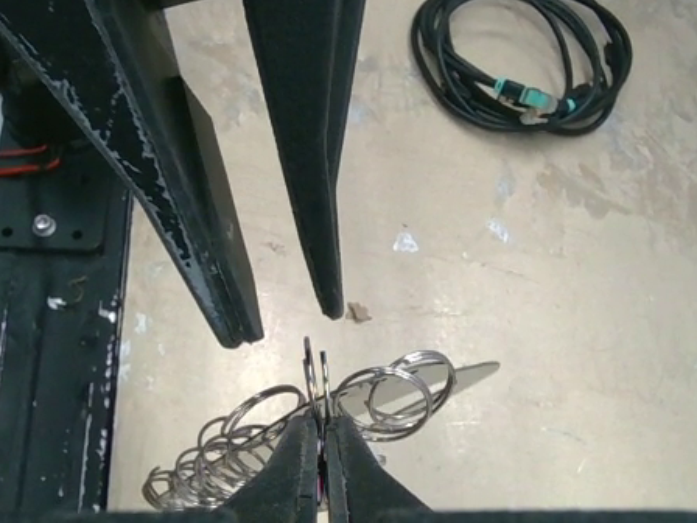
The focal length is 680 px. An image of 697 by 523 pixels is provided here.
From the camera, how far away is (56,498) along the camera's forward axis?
0.34m

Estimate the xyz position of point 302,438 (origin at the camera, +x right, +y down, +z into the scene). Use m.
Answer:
(-0.008, 0.031, 0.116)

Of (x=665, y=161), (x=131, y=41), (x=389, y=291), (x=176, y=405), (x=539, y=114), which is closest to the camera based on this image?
(x=131, y=41)

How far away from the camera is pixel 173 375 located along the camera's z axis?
390mm

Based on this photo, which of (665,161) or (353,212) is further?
(665,161)

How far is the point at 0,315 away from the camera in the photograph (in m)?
0.38

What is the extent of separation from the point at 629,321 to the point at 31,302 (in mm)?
385

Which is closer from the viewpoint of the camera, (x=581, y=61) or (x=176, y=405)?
(x=176, y=405)

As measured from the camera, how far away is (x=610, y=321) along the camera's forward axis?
0.46m

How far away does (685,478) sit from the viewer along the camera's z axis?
42.0cm

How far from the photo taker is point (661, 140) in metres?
0.55

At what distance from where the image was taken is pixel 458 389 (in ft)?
1.35

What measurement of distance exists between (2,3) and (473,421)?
0.36 m

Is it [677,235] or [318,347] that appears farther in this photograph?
[677,235]

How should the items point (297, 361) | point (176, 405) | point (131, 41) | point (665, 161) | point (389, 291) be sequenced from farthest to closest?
point (665, 161) → point (389, 291) → point (297, 361) → point (176, 405) → point (131, 41)

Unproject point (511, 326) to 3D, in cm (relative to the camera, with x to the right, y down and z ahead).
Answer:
(10.7, 4.3, 44.6)

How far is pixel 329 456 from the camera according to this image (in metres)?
0.11

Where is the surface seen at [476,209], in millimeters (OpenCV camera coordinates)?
(91, -37, 484)

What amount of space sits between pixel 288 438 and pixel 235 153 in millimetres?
373

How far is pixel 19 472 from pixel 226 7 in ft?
1.20

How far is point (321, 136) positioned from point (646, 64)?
557 millimetres

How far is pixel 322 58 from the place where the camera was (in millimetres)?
107

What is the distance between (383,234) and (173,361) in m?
0.16
